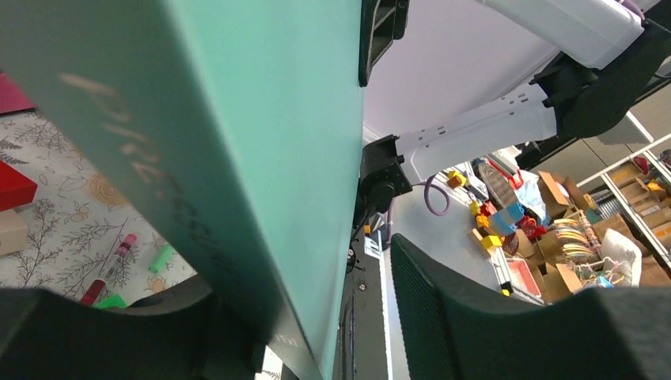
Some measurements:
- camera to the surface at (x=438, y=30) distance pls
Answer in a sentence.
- In camera coordinates, the surface at (x=438, y=30) has a depth of 0.67 meters.
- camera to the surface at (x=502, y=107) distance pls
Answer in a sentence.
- In camera coordinates, the surface at (x=502, y=107) has a depth of 0.43 meters.
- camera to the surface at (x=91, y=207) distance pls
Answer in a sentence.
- In camera coordinates, the surface at (x=91, y=207) has a depth of 0.34 meters.
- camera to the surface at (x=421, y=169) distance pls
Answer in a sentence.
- In camera coordinates, the surface at (x=421, y=169) has a depth of 0.47 meters.
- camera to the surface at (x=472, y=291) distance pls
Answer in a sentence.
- In camera coordinates, the surface at (x=472, y=291) has a depth of 0.08 meters.
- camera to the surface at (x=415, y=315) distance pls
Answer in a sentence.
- In camera coordinates, the surface at (x=415, y=315) has a depth of 0.10 meters.
